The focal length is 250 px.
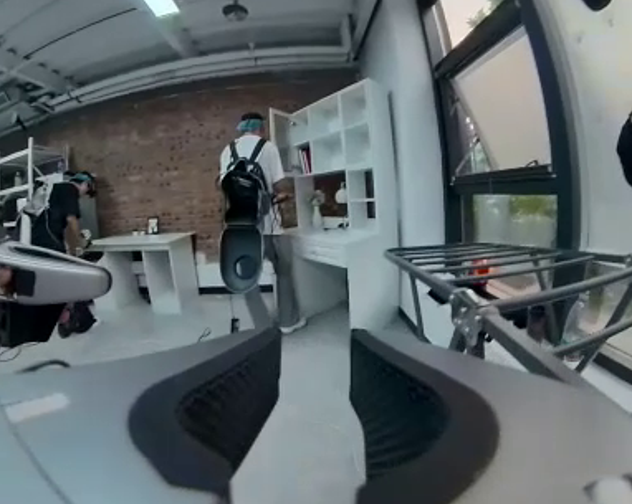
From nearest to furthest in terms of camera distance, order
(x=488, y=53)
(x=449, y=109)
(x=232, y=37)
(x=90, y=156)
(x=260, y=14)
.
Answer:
(x=488, y=53) < (x=449, y=109) < (x=260, y=14) < (x=232, y=37) < (x=90, y=156)

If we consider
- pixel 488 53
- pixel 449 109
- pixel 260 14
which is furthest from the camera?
pixel 260 14

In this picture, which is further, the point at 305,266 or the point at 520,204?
the point at 305,266

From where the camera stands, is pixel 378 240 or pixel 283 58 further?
pixel 283 58

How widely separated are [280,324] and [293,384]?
0.608 metres

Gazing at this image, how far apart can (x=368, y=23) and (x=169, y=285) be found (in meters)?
3.339

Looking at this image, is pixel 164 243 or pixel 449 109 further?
pixel 164 243

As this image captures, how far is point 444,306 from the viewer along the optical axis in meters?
1.335

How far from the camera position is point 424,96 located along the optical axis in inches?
58.05

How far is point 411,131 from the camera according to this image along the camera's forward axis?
1.536 meters

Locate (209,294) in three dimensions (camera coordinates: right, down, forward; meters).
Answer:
(-1.254, 0.532, 2.859)

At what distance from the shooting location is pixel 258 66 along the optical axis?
7.150ft

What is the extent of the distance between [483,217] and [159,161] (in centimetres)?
325.4

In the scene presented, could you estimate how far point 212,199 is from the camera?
2.667 m

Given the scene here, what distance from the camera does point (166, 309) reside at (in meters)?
2.381

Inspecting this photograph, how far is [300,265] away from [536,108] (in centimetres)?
186.0

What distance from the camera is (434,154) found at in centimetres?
157.1

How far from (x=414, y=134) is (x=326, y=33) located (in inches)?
71.98

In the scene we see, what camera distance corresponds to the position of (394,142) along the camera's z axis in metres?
1.774

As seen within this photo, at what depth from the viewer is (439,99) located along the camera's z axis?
1443 millimetres

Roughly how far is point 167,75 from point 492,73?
117.24 inches

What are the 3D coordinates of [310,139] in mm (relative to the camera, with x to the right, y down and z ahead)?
(-53, -1022, 2128)

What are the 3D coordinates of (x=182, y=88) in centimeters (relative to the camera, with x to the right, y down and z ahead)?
(-158.3, -187.1, 233.1)
